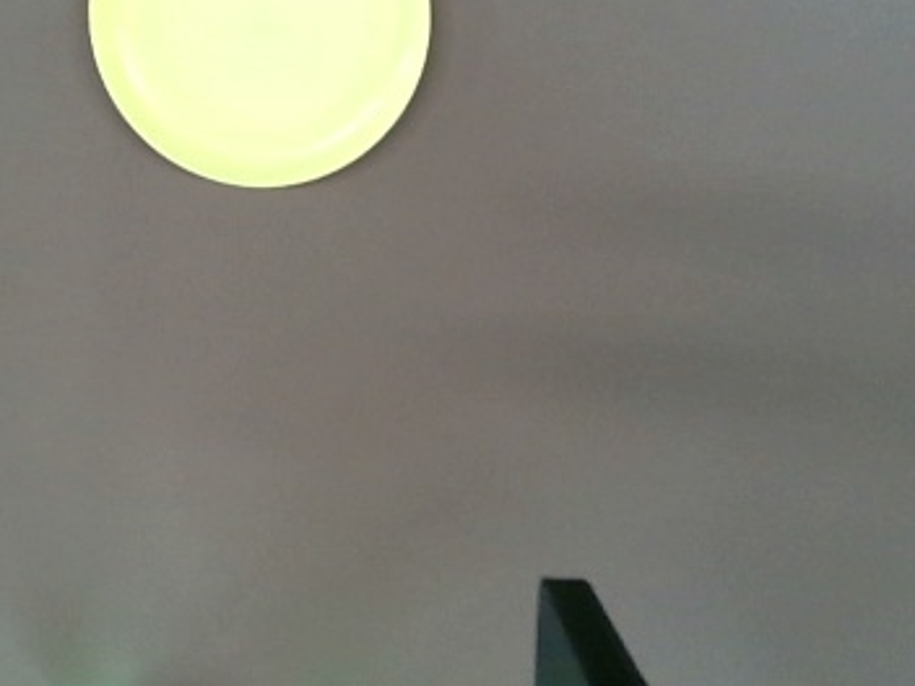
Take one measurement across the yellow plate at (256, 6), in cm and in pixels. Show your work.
True size: about 18.7 cm
Edge pixels: (89, 14), (427, 14)
Size in the image = 427 - 89 = 338 px
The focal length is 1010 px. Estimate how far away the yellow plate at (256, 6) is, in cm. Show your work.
Distance from the camera = focal length * true size / size in the image = 1010 * 18.7 / 338 = 55.9 cm
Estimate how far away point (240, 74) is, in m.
0.571
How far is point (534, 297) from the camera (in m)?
0.615
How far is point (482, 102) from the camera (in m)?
0.578
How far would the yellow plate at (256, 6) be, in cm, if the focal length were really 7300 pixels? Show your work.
Distance from the camera = focal length * true size / size in the image = 7300 * 18.7 / 338 = 403.9 cm
